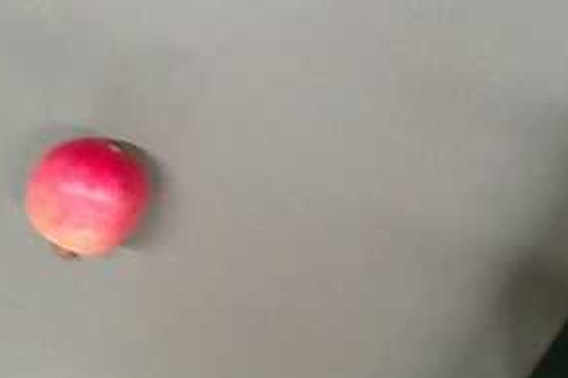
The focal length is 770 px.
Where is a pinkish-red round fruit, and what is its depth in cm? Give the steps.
Location: (90, 185)
Endpoints: (43, 237), (130, 150)
Apparent size = √((130 − 43)² + (237 − 150)²) = 123 px
Actual size ≈ 8.1 cm
Distance from the camera = focal length × actual size ÷ apparent size = 770 × 8.1 ÷ 123 = 50.7 cm
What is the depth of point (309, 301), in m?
0.567
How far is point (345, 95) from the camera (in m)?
0.529
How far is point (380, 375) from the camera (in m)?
0.572
